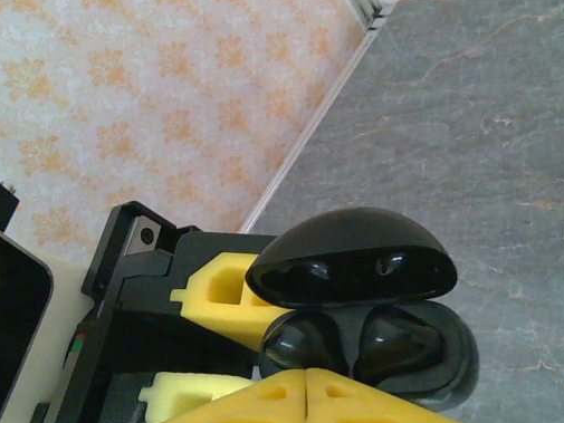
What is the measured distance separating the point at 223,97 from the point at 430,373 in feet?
2.184

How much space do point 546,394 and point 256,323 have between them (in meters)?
0.359

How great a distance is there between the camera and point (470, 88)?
0.569 metres

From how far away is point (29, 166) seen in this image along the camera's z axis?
56.7cm

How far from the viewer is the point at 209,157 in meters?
0.720

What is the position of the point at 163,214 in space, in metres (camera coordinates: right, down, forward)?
(-0.186, 0.006, 0.698)

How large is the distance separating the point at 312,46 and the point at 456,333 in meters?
0.765

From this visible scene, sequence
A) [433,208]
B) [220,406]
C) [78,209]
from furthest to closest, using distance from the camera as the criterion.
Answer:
1. [78,209]
2. [433,208]
3. [220,406]

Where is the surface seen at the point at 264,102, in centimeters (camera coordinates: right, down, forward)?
(-3.0, -18.7, 75.5)

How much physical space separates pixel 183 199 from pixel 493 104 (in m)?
0.472

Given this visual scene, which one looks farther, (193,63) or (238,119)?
(238,119)

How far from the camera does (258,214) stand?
2.307 ft

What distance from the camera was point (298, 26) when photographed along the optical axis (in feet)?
2.482

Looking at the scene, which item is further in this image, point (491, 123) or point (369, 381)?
point (491, 123)

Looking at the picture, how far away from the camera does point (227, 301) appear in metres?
0.122

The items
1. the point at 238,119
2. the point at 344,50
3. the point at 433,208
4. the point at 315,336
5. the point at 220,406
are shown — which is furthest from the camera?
the point at 344,50

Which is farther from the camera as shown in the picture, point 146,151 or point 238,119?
point 238,119

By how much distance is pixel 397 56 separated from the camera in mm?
690

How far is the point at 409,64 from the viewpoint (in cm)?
66.4

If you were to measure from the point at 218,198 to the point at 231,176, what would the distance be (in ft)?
0.142

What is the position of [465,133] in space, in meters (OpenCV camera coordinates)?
(0.230, -0.098, 0.538)

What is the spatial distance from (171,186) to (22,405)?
58.7 centimetres

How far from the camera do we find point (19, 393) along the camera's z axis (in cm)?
12.1
